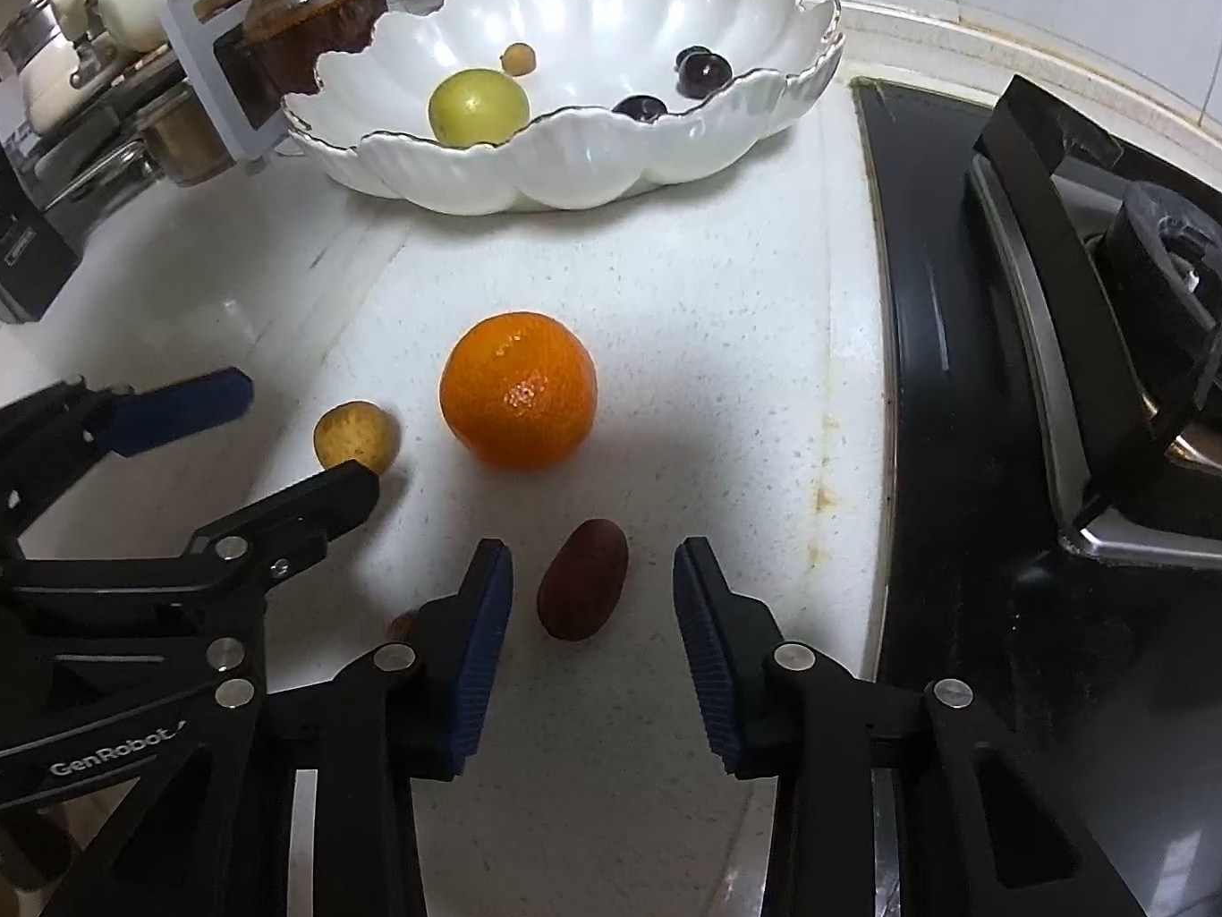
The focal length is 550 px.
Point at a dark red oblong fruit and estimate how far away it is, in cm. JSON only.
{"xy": [581, 586], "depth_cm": 12.9}
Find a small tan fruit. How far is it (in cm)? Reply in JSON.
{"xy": [358, 432], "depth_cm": 15.7}
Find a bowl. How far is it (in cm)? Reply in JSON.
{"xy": [606, 37], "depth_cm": 31.9}
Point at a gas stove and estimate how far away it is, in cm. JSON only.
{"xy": [1043, 242], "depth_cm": 14.0}
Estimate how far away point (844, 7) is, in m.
0.279
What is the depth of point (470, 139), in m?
0.229
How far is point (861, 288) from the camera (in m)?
0.187
